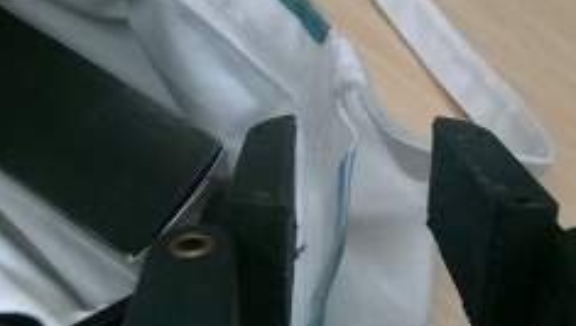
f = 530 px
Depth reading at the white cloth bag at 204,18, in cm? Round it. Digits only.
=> 19
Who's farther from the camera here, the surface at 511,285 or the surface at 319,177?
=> surface at 319,177
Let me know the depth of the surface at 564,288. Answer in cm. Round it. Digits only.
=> 7
